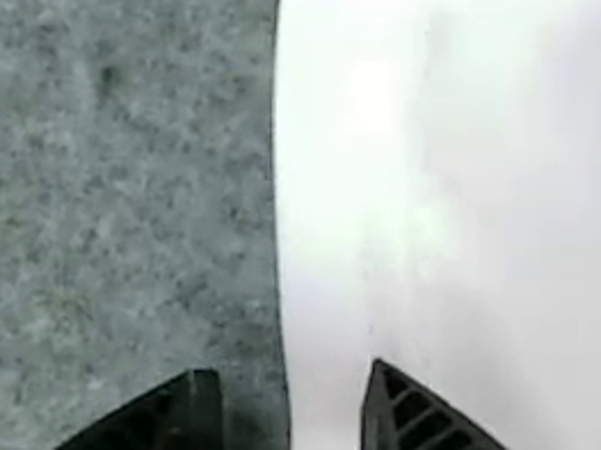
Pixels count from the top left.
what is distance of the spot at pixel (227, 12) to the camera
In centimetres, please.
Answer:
13.0 centimetres.
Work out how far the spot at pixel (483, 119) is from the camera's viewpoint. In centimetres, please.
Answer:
12.7 centimetres.
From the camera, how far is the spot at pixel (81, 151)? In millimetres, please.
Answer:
130 millimetres.
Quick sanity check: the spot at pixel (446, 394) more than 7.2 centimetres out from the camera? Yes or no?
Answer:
Yes.
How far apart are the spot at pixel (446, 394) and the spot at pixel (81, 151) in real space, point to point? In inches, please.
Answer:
2.2 inches.
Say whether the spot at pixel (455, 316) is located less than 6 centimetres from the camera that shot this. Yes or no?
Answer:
No.
